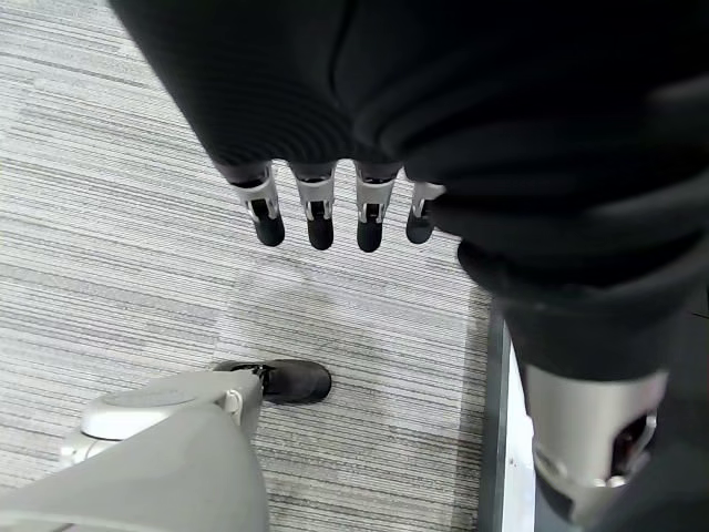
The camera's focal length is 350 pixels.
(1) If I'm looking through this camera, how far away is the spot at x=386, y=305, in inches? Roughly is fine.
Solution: 23
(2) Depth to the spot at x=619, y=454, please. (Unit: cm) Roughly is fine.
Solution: 9
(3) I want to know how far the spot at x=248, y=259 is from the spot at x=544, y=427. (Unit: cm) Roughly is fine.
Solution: 51
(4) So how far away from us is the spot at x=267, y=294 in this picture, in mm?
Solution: 556
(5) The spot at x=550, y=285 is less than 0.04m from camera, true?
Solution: No
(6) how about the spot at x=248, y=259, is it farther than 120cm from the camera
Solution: No
